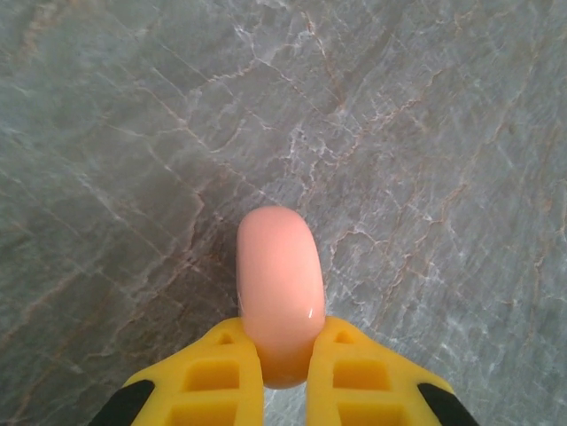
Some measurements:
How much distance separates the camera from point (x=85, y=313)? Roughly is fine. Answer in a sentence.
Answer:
The camera depth at point (x=85, y=313) is 10 centimetres.
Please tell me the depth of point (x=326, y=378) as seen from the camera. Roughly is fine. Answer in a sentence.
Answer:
Seen from the camera, point (x=326, y=378) lies at a depth of 6 centimetres.
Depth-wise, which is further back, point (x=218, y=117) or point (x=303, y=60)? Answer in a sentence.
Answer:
Comparing how far point (x=218, y=117) and point (x=303, y=60) are from the camera, the farther is point (x=303, y=60).
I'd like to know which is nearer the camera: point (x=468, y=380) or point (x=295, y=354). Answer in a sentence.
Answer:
When point (x=468, y=380) and point (x=295, y=354) are compared by distance to the camera, the closer is point (x=295, y=354).
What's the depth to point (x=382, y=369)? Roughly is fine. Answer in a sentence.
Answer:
Judging by eye, point (x=382, y=369) is 7 centimetres from the camera.
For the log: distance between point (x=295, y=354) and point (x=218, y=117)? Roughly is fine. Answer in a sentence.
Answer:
The segment joining point (x=295, y=354) and point (x=218, y=117) has a length of 8 centimetres.
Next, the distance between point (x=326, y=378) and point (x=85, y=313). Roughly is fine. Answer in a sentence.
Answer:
The distance of point (x=326, y=378) from point (x=85, y=313) is about 7 centimetres.
